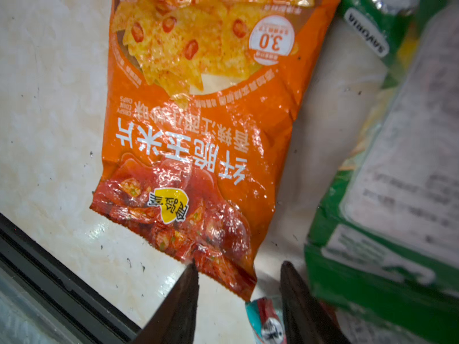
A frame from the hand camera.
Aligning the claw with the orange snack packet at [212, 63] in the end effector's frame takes 1.0 cm to the left and 8.6 cm up.
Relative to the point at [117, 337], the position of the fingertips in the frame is higher.
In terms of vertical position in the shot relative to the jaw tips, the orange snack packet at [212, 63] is further up.
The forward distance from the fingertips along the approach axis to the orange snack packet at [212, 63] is 3.8 cm.
